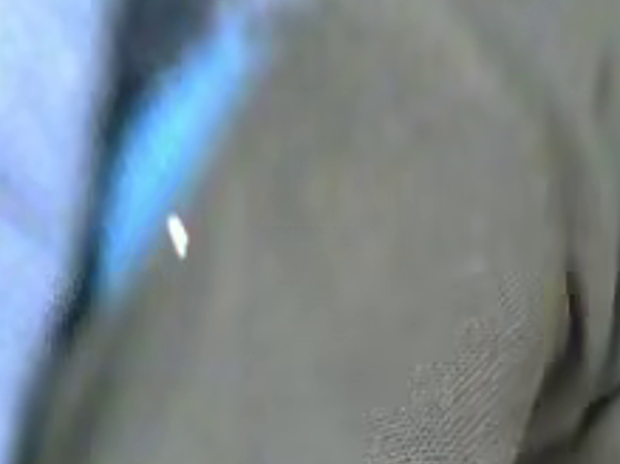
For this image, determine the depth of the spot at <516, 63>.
Looks like 254 millimetres.
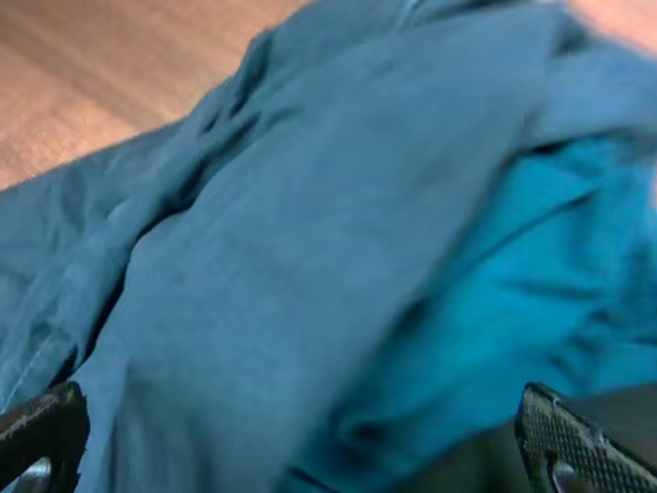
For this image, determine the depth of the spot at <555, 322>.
Looks like 150 millimetres.
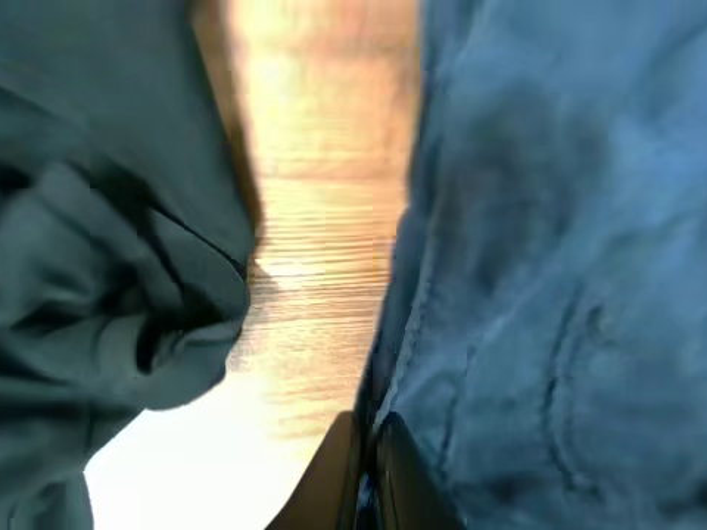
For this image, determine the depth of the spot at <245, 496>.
Looks like 254 millimetres.
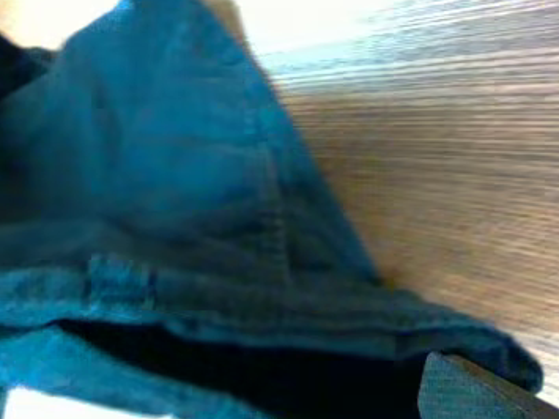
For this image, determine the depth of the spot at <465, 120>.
Looks like 207 millimetres.
